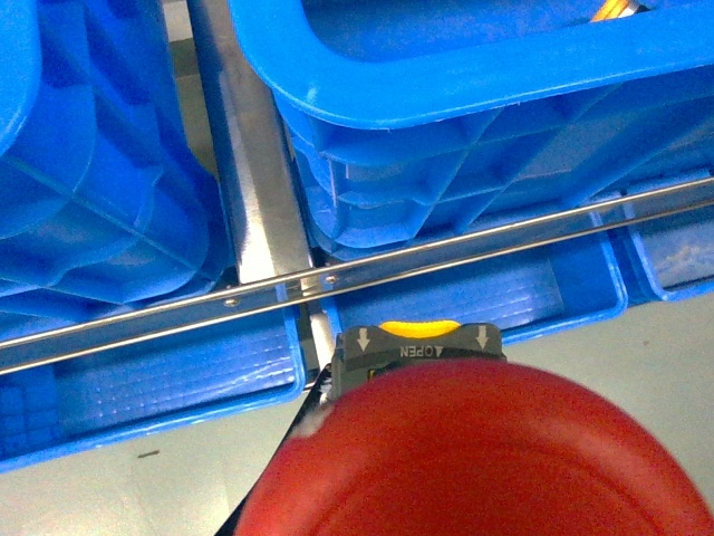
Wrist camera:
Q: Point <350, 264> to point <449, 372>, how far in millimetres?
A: approximately 162 mm
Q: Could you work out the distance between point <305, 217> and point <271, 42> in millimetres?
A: approximately 138 mm
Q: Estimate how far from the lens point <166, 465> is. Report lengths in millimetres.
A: approximately 886 mm
